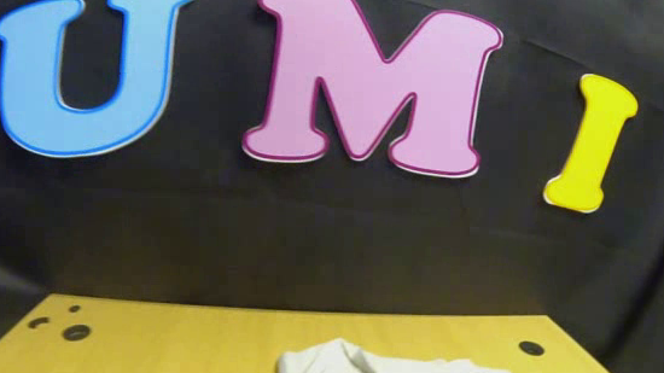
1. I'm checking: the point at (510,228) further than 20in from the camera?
yes
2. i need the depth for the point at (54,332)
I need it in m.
approx. 0.516m
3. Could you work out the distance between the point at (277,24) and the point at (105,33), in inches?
approx. 9.5in
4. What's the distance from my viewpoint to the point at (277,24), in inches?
approx. 19.2in
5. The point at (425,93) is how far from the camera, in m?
approx. 0.543m
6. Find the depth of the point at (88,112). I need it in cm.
approx. 47.8cm
